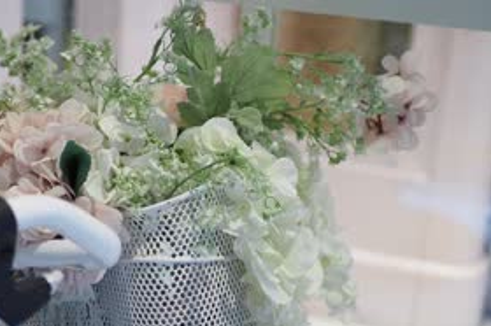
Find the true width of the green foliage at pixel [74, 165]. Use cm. around 2 cm
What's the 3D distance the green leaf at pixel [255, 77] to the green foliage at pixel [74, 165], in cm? around 16 cm
